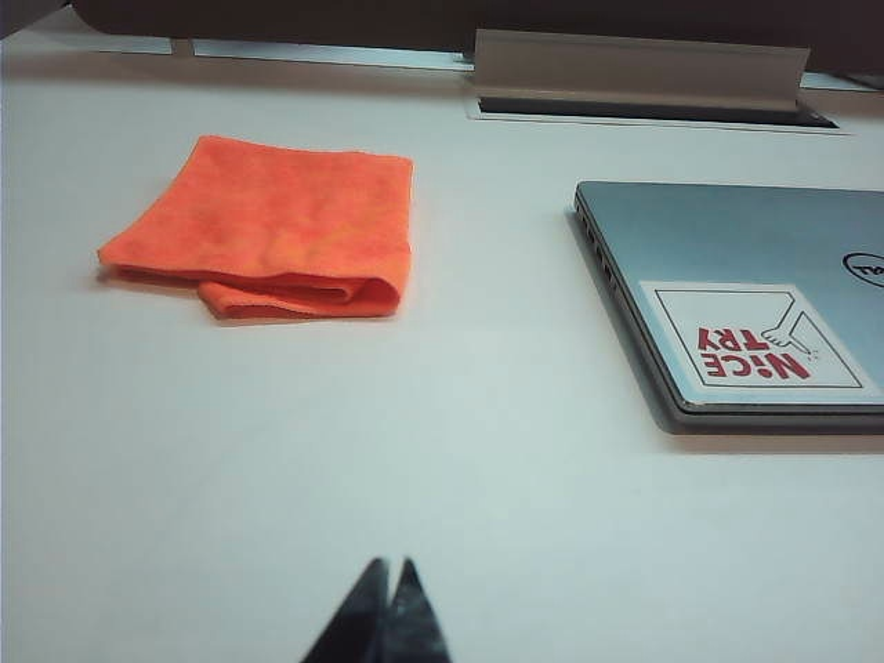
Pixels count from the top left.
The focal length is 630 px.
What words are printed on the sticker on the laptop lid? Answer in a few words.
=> "Nice try", in red letters
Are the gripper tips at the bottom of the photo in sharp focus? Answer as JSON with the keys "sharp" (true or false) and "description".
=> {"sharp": false, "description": "the dark gripper tips look blurry"}
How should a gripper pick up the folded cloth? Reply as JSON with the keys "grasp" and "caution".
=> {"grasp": "pinch the folded layers together near an edge", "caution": "lift slowly, since it is soft and may unfold"}
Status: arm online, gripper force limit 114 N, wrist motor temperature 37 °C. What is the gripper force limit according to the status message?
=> The gripper force limit is 114 N.
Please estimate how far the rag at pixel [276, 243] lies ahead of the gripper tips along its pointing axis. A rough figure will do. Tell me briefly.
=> Looks like 282 mm.
